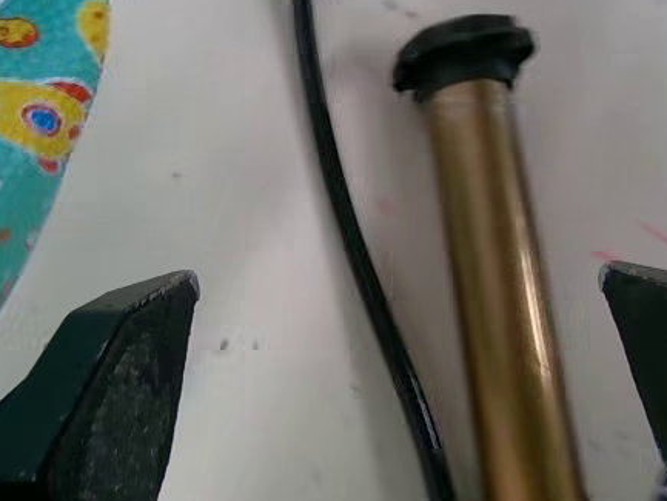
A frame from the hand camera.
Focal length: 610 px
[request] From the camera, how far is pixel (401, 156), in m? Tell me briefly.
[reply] Pixel (401, 156) appears at a camera distance of 0.195 metres.
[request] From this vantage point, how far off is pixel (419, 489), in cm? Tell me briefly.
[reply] Measured from the camera, pixel (419, 489) is 16.8 centimetres away.
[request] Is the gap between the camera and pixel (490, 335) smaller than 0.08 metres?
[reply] No.
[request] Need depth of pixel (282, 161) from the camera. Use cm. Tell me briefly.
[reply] In camera coordinates, pixel (282, 161) has a depth of 18.6 centimetres.
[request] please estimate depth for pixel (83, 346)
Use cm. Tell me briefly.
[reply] From the lens, pixel (83, 346) is about 7.0 centimetres away.
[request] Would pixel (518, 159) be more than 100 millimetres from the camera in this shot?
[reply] Yes.
